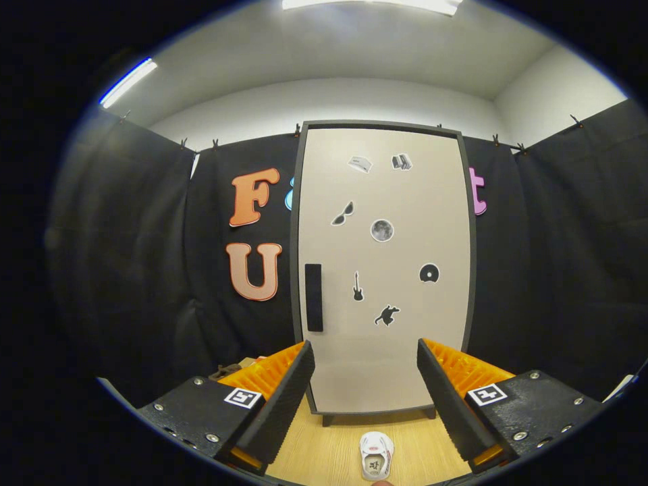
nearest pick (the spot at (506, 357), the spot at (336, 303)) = spot at (336, 303)
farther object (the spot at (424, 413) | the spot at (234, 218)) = spot at (234, 218)
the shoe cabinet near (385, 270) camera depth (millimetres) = 393
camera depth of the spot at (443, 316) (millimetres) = 373
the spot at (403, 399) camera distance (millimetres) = 374
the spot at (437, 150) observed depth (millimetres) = 395
